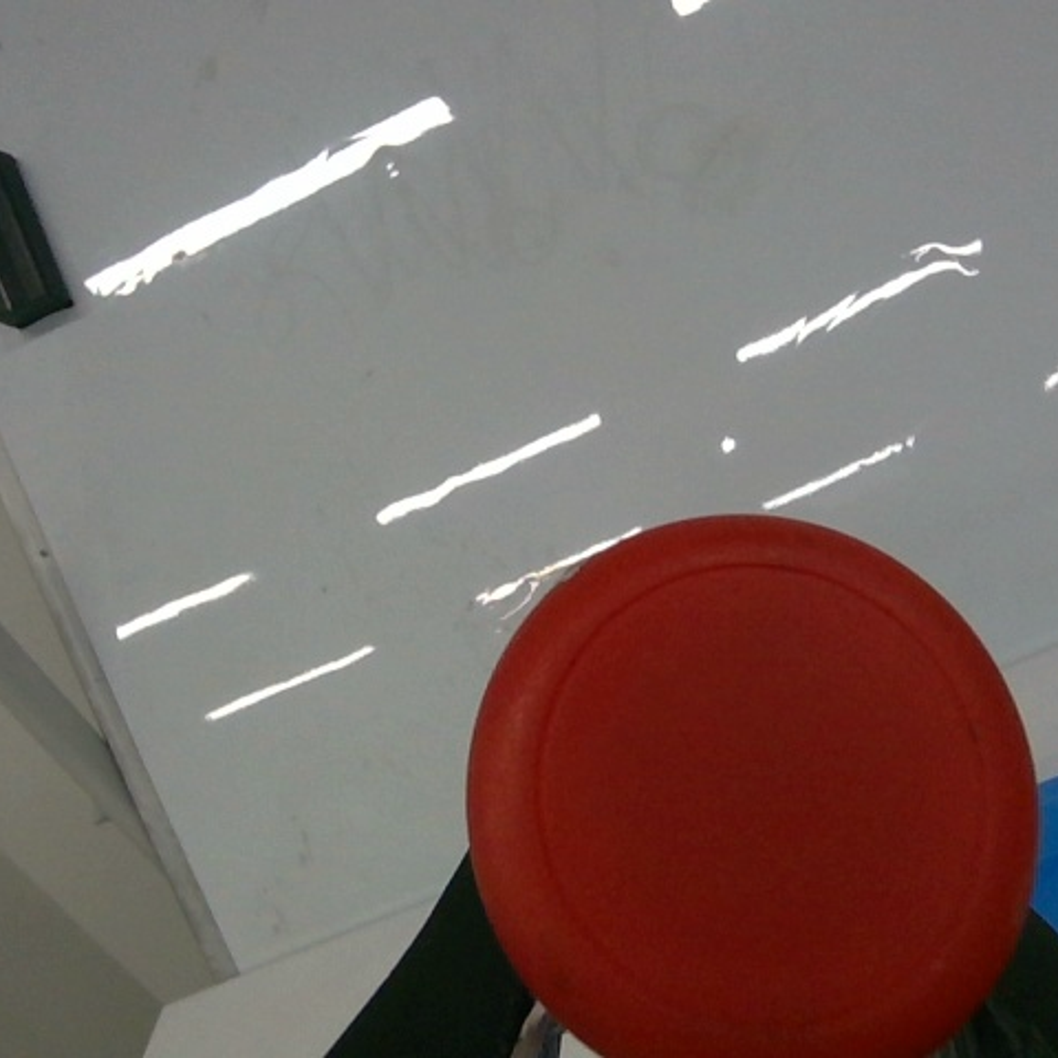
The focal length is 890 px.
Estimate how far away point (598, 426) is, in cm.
63.7
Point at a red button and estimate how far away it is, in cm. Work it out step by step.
Position in the image: (754, 790)
Endpoints: (468, 786), (1037, 786)
Apparent size = 1037 - 468 = 569 px
Real size ~ 4.0 cm
Depth = focal length * real size / apparent size = 890 * 4.0 / 569 = 6.3 cm
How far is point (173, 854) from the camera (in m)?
0.696
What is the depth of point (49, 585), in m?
0.685
